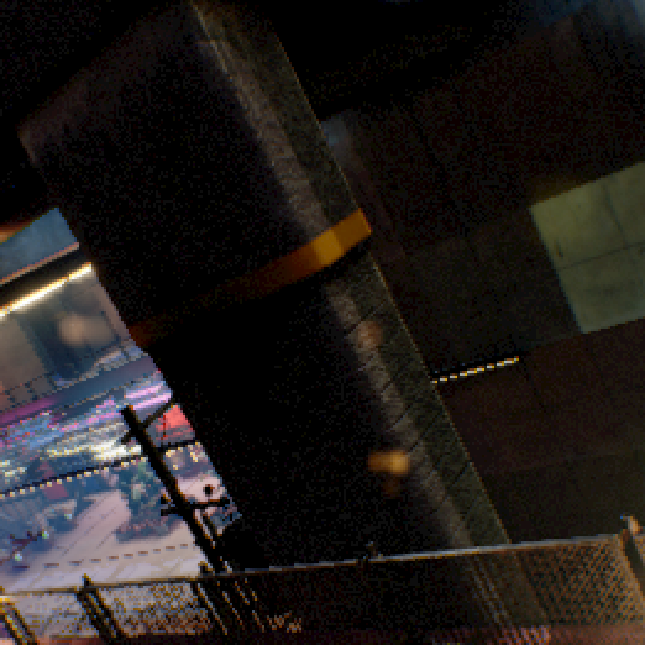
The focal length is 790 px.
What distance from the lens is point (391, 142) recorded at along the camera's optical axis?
18.0 m

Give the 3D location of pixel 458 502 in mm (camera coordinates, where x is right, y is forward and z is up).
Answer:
(1640, 9714, -2271)

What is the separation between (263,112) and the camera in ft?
28.2

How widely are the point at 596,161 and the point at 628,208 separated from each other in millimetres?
1112

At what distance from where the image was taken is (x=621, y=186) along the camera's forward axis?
16187 mm

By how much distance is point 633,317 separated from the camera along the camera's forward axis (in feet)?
55.9

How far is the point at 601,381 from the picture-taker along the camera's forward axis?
704 inches

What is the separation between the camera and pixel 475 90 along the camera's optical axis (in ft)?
55.0

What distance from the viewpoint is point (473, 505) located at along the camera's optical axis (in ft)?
32.7

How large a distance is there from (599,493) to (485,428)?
118 inches

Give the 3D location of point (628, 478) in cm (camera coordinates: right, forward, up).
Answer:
(695, 1847, -368)

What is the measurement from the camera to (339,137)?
18.6 m

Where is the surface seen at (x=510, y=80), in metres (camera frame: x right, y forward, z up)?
(3.57, 16.39, 4.59)

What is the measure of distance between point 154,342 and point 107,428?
811 inches

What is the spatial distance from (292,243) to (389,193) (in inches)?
405

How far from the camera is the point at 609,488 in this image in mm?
18806

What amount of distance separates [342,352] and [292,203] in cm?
171

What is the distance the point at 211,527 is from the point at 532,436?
9.73 metres
